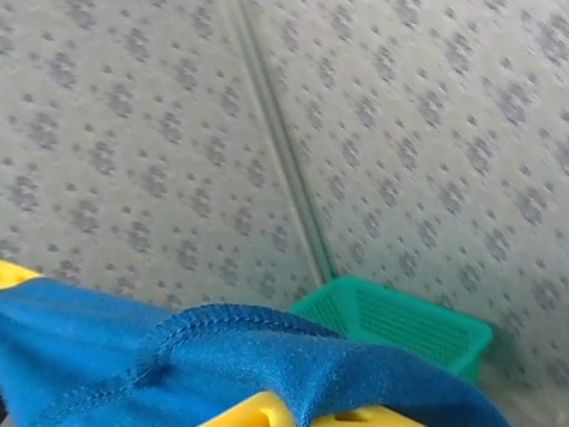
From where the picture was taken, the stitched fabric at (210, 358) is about 4.1 inches away.
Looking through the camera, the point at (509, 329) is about 30.8 inches away.
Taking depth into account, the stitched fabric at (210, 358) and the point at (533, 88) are 23.0 inches apart.
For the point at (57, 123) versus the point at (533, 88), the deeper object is the point at (57, 123).
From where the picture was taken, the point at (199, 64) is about 33.8 inches away.
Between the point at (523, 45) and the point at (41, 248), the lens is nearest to the point at (523, 45).
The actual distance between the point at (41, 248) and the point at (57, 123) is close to 6.7 inches.
